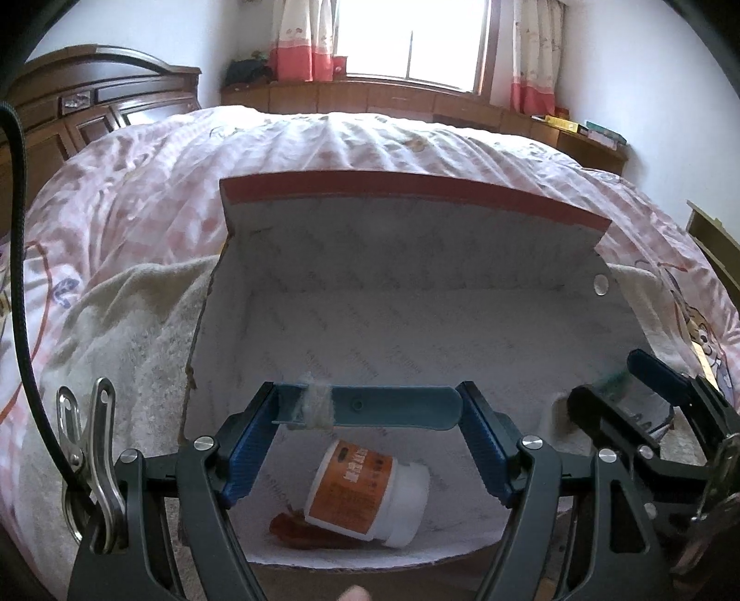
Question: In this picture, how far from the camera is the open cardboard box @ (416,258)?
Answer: 18.5 centimeters

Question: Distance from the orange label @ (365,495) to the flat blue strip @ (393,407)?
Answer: 3.6 centimeters

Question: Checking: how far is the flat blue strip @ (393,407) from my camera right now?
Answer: 10.5 centimeters

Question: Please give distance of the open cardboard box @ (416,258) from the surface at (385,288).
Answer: 3.3 centimeters

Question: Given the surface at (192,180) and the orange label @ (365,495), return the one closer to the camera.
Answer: The orange label @ (365,495)

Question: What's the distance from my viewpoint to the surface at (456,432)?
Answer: 14.3 centimeters

